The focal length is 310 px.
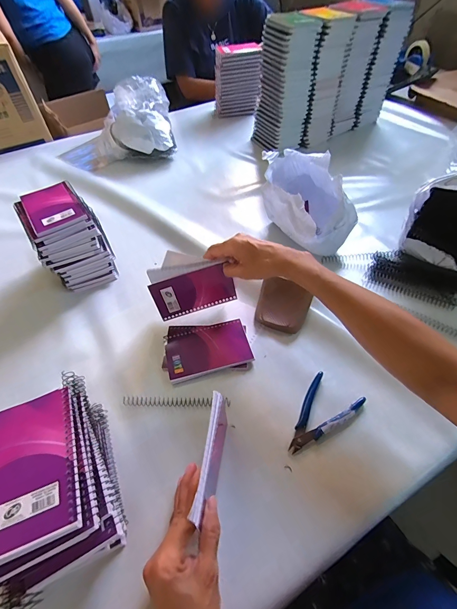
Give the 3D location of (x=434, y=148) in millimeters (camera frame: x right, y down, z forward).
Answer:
(580, -441, 867)

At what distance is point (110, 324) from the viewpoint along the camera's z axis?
53.3 cm

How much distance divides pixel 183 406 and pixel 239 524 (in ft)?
0.511

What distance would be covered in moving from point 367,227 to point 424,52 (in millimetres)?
1042

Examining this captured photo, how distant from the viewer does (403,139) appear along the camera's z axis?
956 millimetres

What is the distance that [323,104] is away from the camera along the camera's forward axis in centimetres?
87.9

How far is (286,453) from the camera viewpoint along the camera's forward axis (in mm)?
389

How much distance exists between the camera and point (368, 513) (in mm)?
344

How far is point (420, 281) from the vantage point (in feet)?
1.847

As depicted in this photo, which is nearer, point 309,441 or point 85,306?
point 309,441

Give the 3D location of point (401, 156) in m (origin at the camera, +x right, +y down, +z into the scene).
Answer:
(0.502, -0.429, 0.891)

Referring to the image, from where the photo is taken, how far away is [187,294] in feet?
1.624

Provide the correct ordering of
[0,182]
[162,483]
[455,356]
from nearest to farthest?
[455,356] → [162,483] → [0,182]

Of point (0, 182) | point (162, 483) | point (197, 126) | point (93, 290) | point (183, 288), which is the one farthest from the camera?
point (197, 126)

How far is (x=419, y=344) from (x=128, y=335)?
41.7 centimetres

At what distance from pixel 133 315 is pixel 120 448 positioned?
0.734 ft

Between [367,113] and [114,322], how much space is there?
3.303 ft

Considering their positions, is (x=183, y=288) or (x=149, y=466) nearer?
(x=149, y=466)

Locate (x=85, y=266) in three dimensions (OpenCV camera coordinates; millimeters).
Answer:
(-263, -71, 567)

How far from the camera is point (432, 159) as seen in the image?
2.779 ft

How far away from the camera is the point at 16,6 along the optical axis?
1499 millimetres

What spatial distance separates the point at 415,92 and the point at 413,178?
549 mm

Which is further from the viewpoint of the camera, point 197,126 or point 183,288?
point 197,126
